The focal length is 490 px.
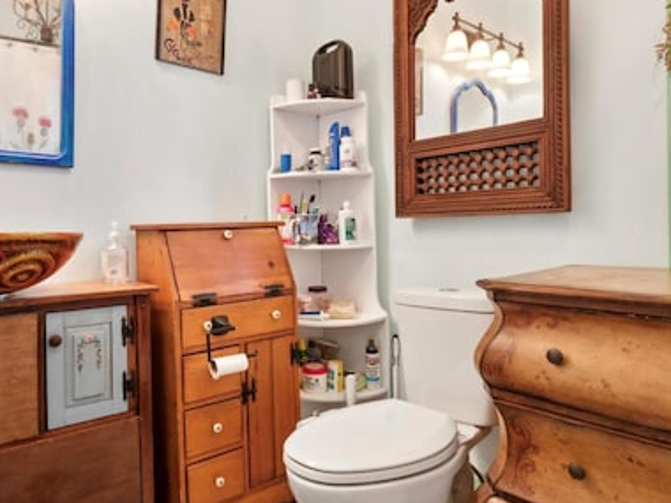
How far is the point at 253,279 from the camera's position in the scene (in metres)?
1.81

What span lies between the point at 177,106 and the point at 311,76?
2.40ft

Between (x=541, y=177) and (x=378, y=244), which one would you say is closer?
(x=541, y=177)

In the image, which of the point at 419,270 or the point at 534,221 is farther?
the point at 419,270

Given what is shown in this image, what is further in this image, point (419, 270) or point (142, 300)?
point (419, 270)

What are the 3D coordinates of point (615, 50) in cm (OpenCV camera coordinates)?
(88, -65, 163)

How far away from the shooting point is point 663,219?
158 centimetres

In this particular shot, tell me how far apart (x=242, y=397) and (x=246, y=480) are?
0.98 ft

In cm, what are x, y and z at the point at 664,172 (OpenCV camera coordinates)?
(97, -24, 157)

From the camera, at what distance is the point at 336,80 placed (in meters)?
2.18

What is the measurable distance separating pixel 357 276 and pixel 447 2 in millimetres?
1224

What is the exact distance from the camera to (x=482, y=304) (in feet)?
5.37

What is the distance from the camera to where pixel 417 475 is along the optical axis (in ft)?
4.20

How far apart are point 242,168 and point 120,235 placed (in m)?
0.65

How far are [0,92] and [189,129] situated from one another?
710 mm

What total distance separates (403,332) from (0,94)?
5.34 feet

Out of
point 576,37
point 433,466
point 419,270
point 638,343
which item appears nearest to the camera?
point 638,343

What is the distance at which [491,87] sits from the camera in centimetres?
185

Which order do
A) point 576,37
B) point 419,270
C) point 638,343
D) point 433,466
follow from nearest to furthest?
1. point 638,343
2. point 433,466
3. point 576,37
4. point 419,270

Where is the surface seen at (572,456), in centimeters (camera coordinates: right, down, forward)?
(53, 47, 121)

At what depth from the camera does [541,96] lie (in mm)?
1726

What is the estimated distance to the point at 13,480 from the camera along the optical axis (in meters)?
1.27

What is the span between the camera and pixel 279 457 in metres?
1.85
